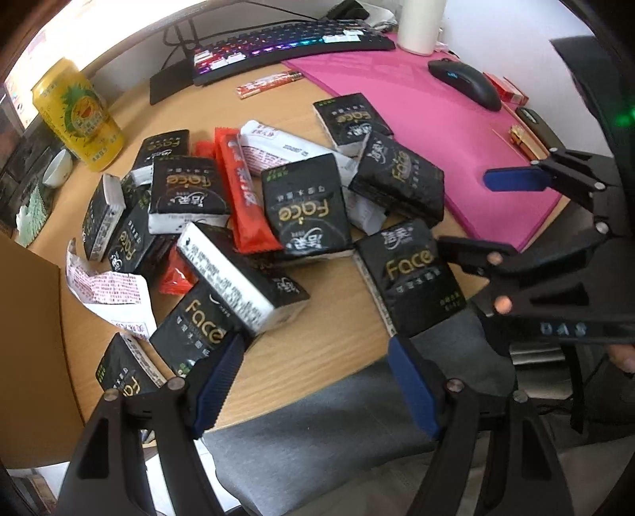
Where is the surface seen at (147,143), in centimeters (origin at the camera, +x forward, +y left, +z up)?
(15.1, 14.4, 10.9)

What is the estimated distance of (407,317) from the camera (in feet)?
0.394

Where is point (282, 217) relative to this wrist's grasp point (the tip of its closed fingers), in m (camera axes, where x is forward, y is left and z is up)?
(0.003, 0.018, 0.064)

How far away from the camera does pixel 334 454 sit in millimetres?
205

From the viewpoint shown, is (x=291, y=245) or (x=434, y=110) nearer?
(x=291, y=245)

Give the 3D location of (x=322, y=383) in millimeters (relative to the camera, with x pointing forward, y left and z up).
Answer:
(128, -4, -65)

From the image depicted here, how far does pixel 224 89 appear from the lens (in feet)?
0.738

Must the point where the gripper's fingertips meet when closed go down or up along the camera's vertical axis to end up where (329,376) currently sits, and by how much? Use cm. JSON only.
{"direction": "down", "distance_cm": 2.6}

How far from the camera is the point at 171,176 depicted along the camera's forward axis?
0.119 meters

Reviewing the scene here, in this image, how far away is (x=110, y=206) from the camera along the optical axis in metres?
0.131

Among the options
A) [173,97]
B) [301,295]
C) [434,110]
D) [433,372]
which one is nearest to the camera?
[433,372]

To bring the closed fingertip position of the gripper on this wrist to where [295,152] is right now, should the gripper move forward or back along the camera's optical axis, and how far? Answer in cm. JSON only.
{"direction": "forward", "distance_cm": 3.7}

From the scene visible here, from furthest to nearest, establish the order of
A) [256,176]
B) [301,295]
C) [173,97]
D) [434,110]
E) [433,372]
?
[173,97] → [434,110] → [256,176] → [301,295] → [433,372]

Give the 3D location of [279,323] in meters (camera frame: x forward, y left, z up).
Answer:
(0.114, 0.017, -0.026)

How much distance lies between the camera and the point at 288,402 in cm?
12.5

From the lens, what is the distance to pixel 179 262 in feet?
0.453

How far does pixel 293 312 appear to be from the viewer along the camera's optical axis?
125 millimetres

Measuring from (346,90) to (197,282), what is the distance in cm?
23.7

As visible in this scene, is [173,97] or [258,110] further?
[173,97]

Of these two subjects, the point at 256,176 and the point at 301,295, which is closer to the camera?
the point at 301,295

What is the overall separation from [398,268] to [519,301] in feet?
0.224

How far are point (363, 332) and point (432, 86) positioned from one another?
310 millimetres

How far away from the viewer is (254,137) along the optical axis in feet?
0.581

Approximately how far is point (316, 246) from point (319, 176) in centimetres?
4.3

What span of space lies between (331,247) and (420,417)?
0.299 ft

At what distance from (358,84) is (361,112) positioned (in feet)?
0.308

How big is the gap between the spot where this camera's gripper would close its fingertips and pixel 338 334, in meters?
0.016
